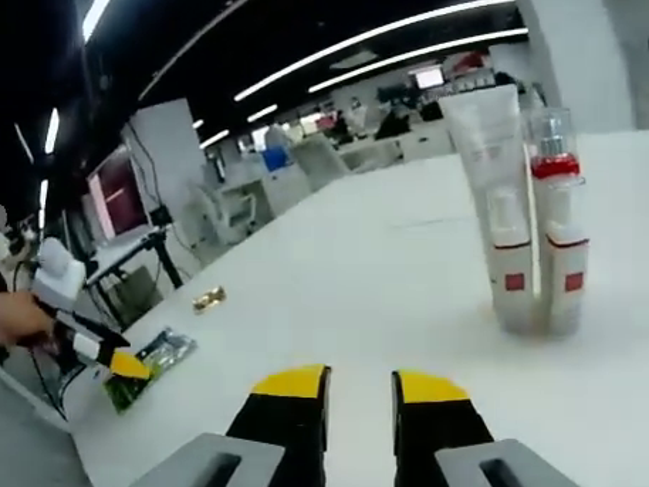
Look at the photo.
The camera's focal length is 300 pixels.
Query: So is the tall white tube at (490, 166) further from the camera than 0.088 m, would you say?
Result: yep
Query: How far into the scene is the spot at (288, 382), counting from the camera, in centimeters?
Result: It's about 9.0 cm away.
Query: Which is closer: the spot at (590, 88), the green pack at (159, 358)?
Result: The closer one is the green pack at (159, 358).
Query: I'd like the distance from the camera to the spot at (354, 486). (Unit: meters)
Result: Depth: 0.140 m.
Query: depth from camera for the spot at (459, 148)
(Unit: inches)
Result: Roughly 7.5 in from the viewpoint.
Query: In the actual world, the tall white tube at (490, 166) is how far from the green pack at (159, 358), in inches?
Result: Close to 17.4 in.
